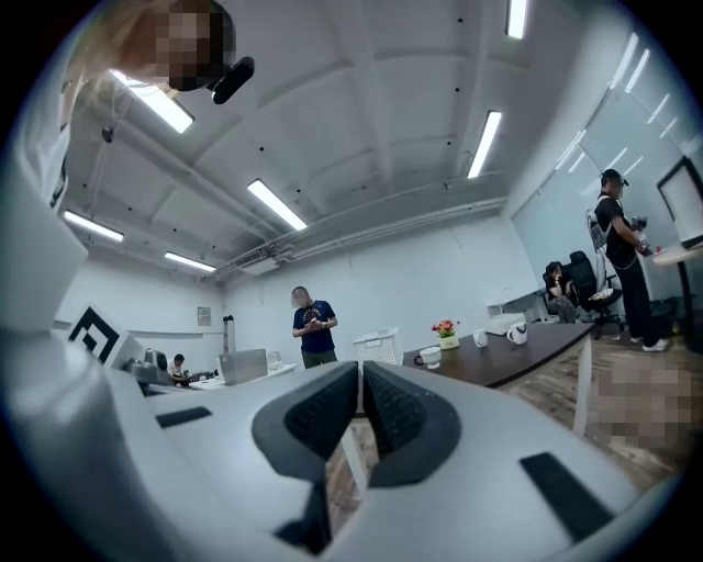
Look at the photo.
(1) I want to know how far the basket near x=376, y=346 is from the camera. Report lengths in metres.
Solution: About 0.86 metres.
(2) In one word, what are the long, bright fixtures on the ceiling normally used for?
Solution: Lighting
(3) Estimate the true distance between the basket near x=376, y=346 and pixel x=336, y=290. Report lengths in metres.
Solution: About 2.92 metres.
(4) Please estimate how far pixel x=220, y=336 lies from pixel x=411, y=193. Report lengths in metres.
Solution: About 6.54 metres.
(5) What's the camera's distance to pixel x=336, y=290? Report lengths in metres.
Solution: About 3.72 metres.
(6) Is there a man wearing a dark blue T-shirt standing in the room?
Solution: Yes, there is.
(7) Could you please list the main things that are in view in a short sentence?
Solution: In view are several people, a dark-topped table with flowers and white cups, a white basket, a laptop, a black office chair, ceiling lights and the gripper's jaws.
